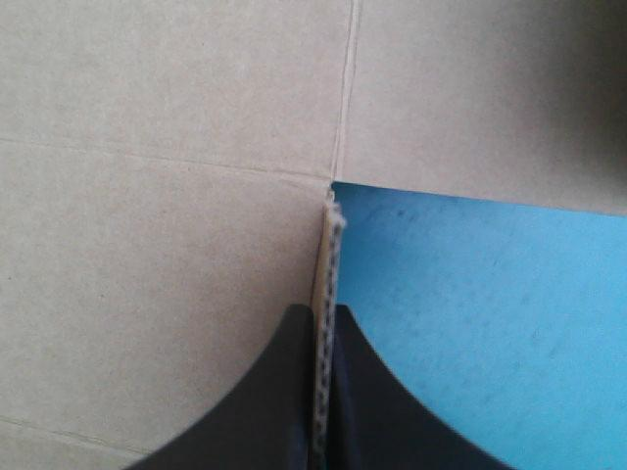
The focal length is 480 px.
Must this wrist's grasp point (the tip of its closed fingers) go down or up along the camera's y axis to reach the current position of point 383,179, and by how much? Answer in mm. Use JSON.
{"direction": "up", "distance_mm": 46}

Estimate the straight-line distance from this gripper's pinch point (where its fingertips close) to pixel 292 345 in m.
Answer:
0.027

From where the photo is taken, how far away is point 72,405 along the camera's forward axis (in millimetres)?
202

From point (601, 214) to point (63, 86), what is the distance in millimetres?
230

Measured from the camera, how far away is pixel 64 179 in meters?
0.200

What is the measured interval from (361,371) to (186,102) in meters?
0.145

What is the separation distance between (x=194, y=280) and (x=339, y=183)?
7.3cm

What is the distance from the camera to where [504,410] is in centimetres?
21.6

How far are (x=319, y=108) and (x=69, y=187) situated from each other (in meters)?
0.108

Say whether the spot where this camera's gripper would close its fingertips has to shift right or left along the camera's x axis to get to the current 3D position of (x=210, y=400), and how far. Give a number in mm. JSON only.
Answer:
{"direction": "left", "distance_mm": 43}

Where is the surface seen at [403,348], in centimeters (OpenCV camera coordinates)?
(4.0, 6.0, 21.5)

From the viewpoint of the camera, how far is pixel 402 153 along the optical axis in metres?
0.206

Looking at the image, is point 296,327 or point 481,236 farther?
point 481,236

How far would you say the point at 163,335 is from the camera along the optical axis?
19.8 cm

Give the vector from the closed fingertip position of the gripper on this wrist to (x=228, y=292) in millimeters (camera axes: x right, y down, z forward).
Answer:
(-35, 0, 75)

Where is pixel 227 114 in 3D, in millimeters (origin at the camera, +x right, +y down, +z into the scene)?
(-34, -40, 197)

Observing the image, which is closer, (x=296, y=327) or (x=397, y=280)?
(x=296, y=327)

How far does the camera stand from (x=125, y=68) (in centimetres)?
19.8

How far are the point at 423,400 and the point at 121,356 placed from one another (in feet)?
0.429

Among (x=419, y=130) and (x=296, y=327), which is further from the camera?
(x=419, y=130)

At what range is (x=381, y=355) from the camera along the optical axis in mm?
215

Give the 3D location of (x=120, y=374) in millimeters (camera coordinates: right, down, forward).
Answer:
(-79, 66, 200)

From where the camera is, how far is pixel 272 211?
0.647 ft

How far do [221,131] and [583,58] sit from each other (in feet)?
0.496

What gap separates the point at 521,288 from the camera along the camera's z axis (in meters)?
0.211
